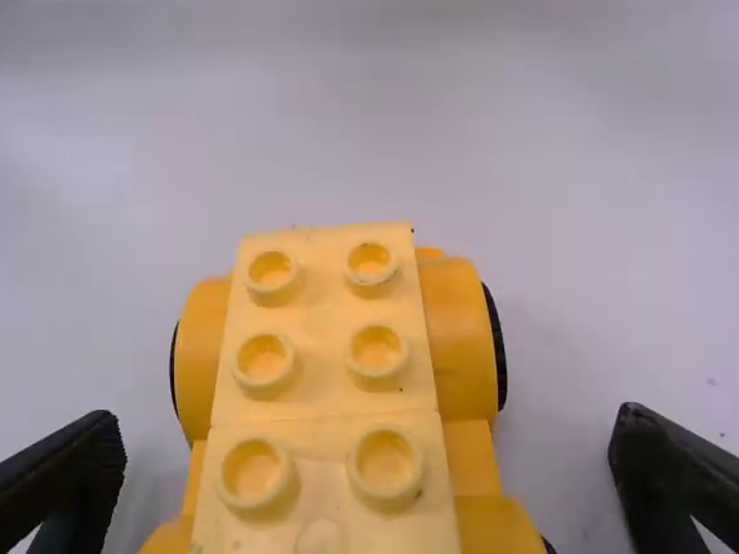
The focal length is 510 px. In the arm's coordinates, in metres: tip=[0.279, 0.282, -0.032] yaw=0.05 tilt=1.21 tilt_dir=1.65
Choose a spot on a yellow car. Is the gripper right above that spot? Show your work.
Yellow car: pixel (323, 380)
Going straight down, the gripper lands at: (365, 435)
Gap right in the picture ~ -0.003 m
Gap up in the picture ~ -0.005 m, ignoring height (the point only appears above the landing spot because of the viewpoint)
Picture right, in the arm's axes = (cos(yaw), sin(yaw)) = (cos(0.05), sin(0.05)) = (0.999, 0.050)
Picture up, in the arm's axes = (-sin(yaw), cos(yaw)) = (-0.050, 0.999)
Move = gap right * picture right + gap up * picture up = -0.003 * (0.999, 0.050) + (-0.005) * (-0.050, 0.999) = (-0.003, -0.005) m
Target = tip + move = (0.279, 0.282) + (-0.003, -0.005) = (0.276, 0.277) m
Length of the move = sqrt((-0.003)**2 + (-0.005)**2) = 0.006 m
Lined up (within 0.02 m)? 0.006 < 0.02, so yes
